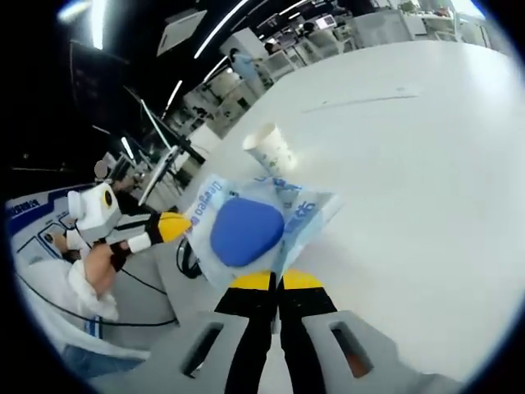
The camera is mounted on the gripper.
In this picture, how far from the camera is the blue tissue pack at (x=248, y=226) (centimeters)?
16.3 centimeters
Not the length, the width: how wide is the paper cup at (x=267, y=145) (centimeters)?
5.7 centimeters
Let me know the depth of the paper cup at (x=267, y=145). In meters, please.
0.259 meters
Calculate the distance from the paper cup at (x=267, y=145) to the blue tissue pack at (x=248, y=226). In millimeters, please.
143 millimeters
